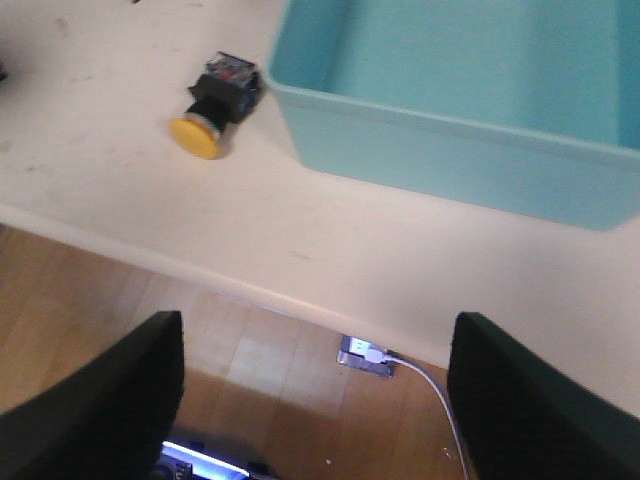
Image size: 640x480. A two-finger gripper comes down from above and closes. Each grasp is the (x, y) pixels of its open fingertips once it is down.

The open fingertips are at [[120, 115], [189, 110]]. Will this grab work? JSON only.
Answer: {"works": false, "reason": "finger_hits_object"}

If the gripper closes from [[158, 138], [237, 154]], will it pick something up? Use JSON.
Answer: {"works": true}

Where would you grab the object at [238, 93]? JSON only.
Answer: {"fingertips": [[165, 147], [236, 141]]}

